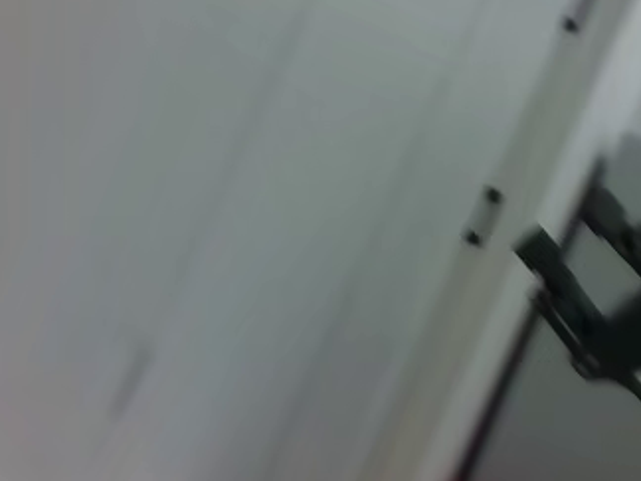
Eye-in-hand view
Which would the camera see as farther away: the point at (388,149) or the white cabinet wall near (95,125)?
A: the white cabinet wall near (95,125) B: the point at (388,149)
B
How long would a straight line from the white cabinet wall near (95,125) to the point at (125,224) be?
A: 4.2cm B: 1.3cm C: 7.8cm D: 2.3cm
C
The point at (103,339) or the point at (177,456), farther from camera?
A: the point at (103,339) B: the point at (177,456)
B
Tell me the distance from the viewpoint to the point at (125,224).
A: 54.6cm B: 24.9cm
A
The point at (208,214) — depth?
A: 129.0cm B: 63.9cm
B
